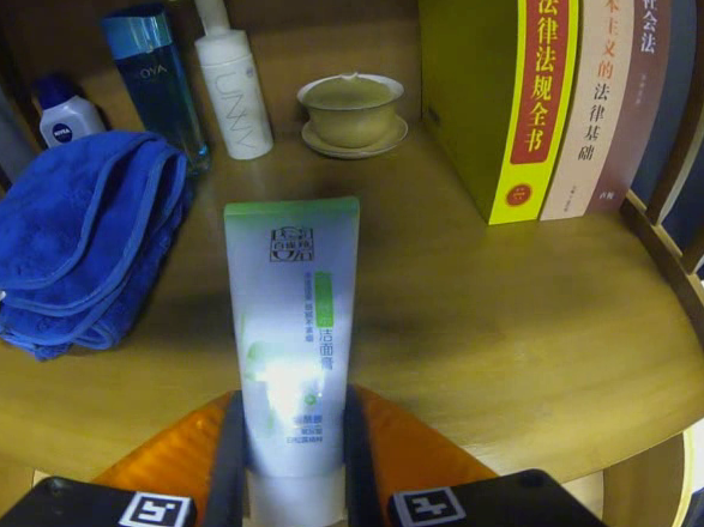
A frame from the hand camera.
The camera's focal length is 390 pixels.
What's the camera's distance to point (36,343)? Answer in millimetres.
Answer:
Maybe 162 millimetres.
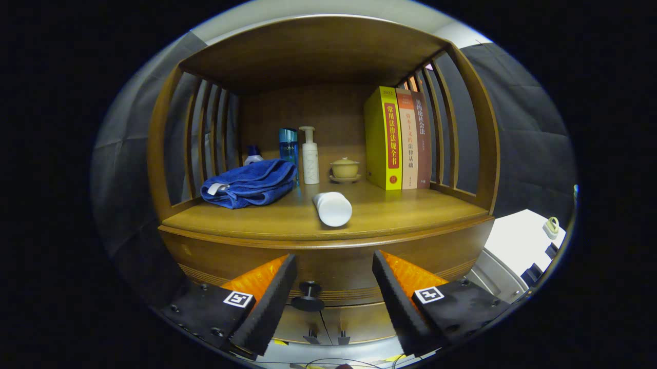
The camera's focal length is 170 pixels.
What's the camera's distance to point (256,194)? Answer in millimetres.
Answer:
Maybe 260 millimetres.
